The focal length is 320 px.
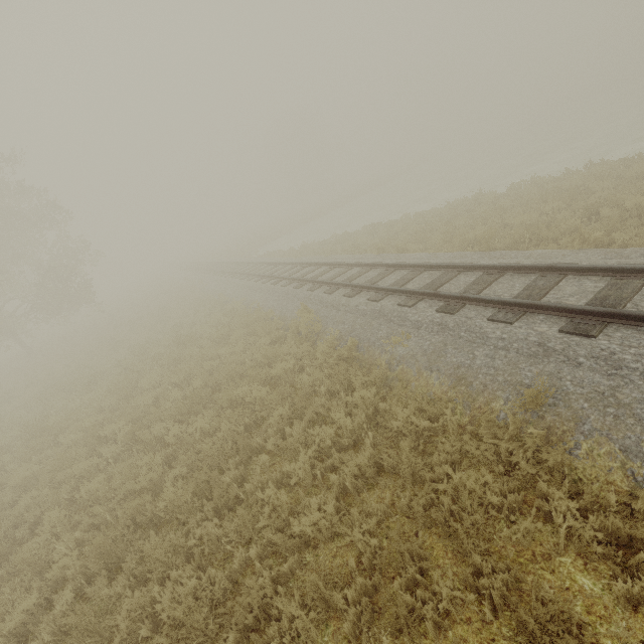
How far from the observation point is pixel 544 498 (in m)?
3.70

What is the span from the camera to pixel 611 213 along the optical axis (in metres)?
8.87

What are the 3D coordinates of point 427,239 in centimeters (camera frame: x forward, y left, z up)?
(1405, -459, 358)

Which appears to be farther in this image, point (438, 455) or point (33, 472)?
point (33, 472)

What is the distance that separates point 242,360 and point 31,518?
558cm

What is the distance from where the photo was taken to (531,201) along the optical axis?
43.2ft

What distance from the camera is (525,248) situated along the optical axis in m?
9.62

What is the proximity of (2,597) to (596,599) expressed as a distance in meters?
7.99

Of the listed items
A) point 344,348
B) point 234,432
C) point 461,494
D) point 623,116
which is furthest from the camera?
point 623,116

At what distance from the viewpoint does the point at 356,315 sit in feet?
29.7

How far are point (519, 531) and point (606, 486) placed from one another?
46.0 inches

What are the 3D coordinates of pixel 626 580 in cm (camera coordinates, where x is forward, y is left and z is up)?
(283, -268, -227)

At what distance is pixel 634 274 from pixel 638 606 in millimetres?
5152

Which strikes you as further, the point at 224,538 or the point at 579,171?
the point at 579,171

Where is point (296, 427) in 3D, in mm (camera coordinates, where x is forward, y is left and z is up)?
(5922, 472, -1934)

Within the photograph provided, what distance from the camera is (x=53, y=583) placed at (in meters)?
5.18

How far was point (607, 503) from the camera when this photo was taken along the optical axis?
11.1ft

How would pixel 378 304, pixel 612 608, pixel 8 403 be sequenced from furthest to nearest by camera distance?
pixel 8 403 → pixel 378 304 → pixel 612 608

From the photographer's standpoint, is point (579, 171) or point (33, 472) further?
point (579, 171)

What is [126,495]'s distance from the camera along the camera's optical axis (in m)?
6.29

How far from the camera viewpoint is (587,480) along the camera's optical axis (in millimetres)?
3697

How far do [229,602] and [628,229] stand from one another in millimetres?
11318
